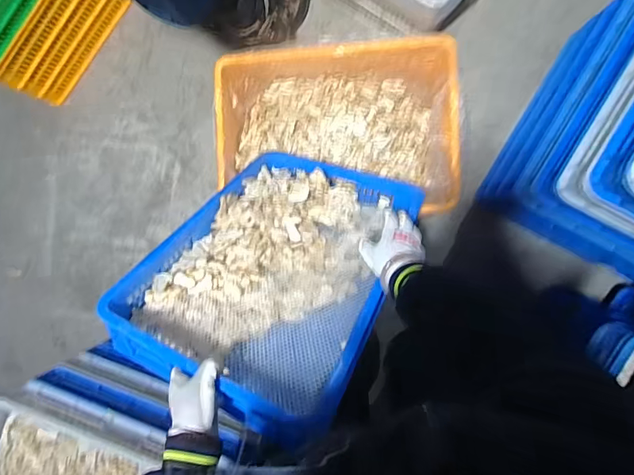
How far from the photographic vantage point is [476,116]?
132.0 centimetres

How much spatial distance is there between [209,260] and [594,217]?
0.736m

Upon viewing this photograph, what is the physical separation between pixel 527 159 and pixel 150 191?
3.858 feet

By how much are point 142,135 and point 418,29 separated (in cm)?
97.4

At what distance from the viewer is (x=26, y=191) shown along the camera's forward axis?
146.8cm

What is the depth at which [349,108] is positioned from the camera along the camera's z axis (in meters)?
1.098

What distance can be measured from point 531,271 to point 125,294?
1260 millimetres

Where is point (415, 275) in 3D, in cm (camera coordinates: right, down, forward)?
(14.2, 5.5, 61.7)

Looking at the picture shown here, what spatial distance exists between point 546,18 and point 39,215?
73.05 inches

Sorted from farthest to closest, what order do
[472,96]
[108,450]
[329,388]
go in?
[472,96], [108,450], [329,388]

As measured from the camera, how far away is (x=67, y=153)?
4.659ft

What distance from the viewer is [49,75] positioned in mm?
1297

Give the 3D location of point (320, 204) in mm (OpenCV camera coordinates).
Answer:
(6, -79, 958)

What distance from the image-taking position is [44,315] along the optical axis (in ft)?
5.030

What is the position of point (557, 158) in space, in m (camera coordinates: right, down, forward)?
(0.502, -0.168, 0.901)

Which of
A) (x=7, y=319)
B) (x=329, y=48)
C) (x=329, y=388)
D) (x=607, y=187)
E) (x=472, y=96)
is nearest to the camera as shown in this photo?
(x=329, y=388)

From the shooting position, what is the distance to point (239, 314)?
743 millimetres

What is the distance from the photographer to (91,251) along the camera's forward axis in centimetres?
151.0

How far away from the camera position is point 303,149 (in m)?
1.097

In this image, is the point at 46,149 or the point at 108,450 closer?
the point at 108,450

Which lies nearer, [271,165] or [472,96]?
[271,165]

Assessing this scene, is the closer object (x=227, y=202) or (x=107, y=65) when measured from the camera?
(x=227, y=202)

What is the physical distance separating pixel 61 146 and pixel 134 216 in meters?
0.389
